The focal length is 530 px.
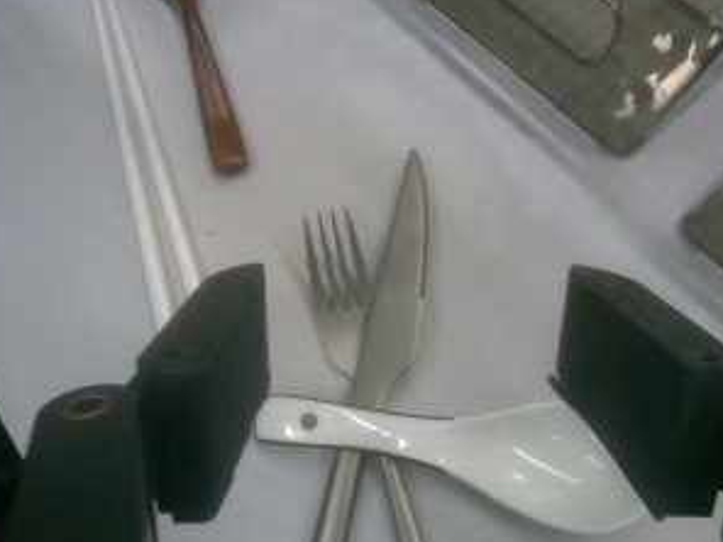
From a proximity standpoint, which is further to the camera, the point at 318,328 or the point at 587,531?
the point at 318,328

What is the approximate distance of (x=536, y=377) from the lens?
0.672 feet

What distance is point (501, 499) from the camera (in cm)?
17.8

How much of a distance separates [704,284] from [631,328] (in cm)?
17.7

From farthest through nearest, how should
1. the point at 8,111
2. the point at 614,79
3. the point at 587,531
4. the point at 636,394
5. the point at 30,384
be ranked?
the point at 8,111 > the point at 614,79 > the point at 30,384 > the point at 587,531 > the point at 636,394

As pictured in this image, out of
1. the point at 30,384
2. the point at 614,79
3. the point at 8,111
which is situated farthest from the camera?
the point at 8,111

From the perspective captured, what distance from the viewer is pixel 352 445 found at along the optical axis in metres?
0.178

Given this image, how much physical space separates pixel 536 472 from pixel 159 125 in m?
0.212

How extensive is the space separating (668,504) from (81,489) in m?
0.074

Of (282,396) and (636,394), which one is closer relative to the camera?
(636,394)

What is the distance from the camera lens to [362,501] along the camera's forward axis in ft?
0.605

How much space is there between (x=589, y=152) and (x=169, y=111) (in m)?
0.197

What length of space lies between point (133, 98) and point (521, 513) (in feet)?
0.780

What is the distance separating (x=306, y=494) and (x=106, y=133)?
0.178 metres

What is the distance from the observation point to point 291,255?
220 mm

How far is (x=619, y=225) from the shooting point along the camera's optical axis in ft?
0.763

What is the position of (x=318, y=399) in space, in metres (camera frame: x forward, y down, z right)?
(0.198, 0.048, -0.016)

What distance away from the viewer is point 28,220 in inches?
8.69

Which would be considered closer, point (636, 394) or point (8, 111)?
point (636, 394)

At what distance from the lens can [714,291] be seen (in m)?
0.222

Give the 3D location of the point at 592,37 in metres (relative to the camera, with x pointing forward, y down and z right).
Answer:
(0.215, -0.096, 0.095)

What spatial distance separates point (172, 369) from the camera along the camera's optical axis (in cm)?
6.7

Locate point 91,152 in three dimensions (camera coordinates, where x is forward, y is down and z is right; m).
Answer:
(0.235, -0.053, -0.120)
